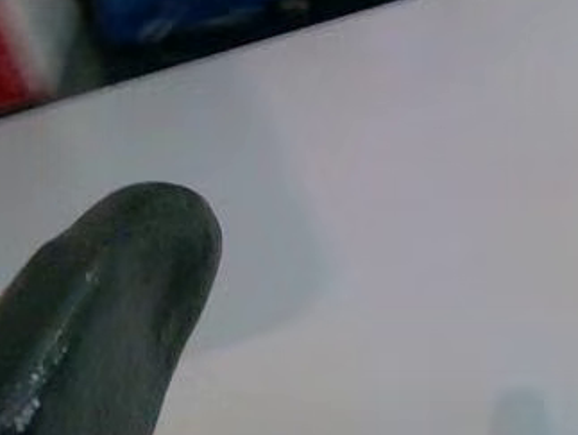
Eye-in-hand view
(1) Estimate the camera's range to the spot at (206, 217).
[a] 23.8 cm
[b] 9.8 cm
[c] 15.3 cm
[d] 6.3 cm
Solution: [b] 9.8 cm
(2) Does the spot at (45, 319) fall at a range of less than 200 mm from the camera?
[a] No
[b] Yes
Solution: [b] Yes
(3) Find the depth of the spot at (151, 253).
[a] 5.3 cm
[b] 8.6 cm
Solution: [b] 8.6 cm
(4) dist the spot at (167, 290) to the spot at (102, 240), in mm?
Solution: 13 mm
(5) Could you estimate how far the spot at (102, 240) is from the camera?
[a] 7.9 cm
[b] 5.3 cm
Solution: [a] 7.9 cm
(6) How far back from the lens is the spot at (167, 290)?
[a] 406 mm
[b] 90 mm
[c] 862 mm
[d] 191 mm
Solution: [b] 90 mm
